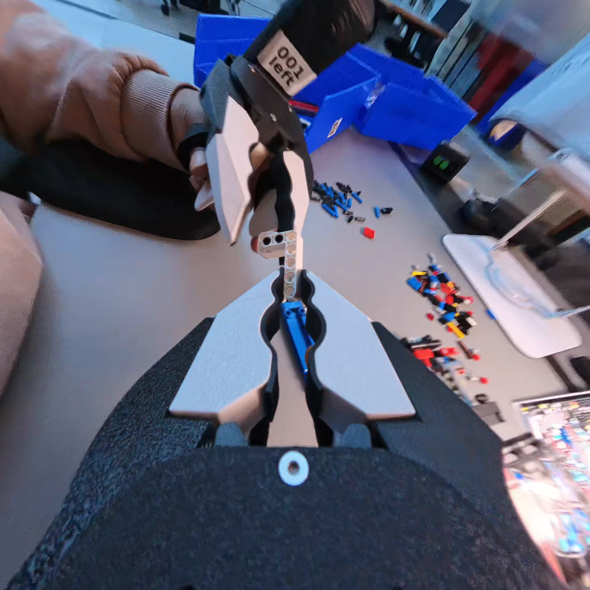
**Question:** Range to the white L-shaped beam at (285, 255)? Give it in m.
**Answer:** About 0.135 metres.

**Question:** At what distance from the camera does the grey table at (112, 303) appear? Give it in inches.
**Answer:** About 8.1 inches.

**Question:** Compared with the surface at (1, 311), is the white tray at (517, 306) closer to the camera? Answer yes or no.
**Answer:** No.

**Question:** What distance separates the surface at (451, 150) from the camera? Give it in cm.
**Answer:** About 53.9 centimetres.

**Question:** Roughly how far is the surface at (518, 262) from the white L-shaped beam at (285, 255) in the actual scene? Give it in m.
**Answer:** About 0.552 metres.

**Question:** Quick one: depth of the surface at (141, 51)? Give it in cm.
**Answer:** About 44.2 centimetres.

